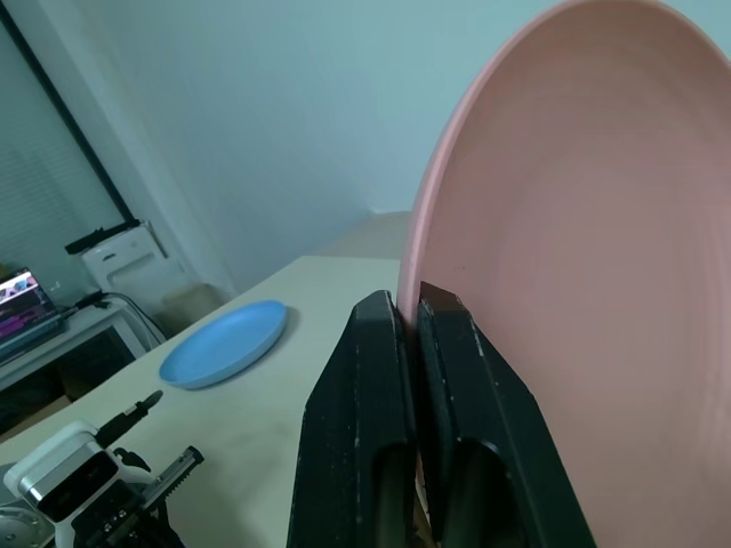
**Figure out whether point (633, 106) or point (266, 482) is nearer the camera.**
That would be point (633, 106).

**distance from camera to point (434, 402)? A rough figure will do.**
About 7 centimeters from the camera.

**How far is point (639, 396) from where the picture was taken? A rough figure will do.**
It's roughly 15 centimeters from the lens.

